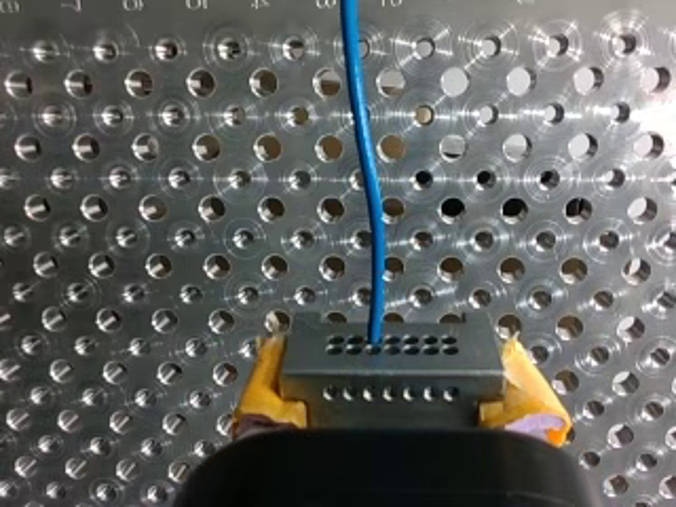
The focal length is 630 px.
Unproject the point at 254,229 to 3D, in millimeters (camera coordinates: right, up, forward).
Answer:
(-28, 8, 217)

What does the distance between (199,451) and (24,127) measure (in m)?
0.128

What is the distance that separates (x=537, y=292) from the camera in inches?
8.31

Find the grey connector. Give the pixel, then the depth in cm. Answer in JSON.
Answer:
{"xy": [387, 370], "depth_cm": 12.3}

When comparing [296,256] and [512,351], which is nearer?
[512,351]

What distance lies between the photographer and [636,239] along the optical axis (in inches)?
7.91

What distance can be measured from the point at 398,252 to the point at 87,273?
108 millimetres

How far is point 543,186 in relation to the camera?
20.2cm

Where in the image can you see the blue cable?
(366, 159)

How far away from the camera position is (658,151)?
19.4 cm

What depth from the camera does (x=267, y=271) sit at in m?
0.221

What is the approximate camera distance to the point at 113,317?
0.232 metres

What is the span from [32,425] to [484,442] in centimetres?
21.3

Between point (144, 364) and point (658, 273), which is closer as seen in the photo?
point (658, 273)

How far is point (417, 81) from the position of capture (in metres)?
0.198

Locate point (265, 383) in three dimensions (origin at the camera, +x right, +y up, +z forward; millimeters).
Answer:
(-15, -27, 131)

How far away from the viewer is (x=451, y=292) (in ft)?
0.700
